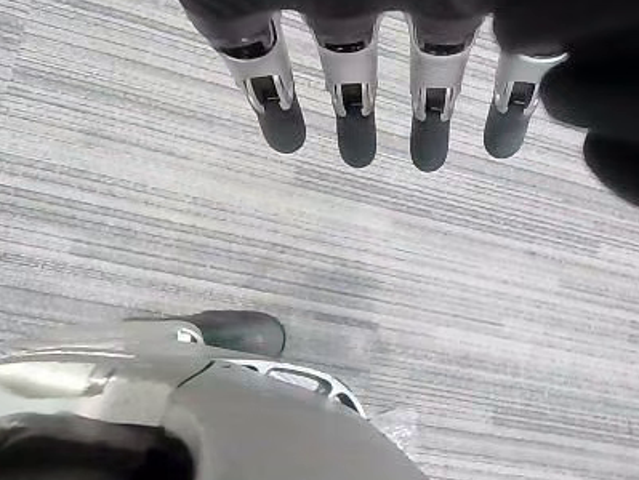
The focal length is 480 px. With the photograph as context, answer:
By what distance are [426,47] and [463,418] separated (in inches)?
21.77

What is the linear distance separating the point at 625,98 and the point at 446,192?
547mm

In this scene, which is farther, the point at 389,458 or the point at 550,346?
the point at 550,346

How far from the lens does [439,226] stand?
0.59 m

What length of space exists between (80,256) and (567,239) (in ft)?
1.86

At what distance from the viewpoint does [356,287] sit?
22.82 inches

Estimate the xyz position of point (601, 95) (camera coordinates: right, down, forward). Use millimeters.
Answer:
(37, -19, 60)

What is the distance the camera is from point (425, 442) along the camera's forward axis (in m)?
0.58

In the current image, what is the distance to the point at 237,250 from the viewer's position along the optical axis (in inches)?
22.37

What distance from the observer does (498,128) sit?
0.531 feet

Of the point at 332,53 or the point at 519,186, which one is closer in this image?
the point at 332,53

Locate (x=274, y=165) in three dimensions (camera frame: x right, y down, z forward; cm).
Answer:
(-4.7, -8.4, 58.0)

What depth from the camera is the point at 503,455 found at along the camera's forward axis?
580 millimetres

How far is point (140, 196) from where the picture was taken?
0.57 m

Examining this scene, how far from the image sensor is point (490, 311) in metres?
0.58

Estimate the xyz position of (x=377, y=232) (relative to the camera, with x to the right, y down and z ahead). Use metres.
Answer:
(0.071, -0.009, 0.583)

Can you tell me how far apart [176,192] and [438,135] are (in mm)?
441

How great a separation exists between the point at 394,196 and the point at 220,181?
0.648 ft

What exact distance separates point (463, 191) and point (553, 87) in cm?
54.3

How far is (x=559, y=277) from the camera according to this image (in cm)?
59.0

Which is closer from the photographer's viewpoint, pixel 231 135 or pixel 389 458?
pixel 389 458
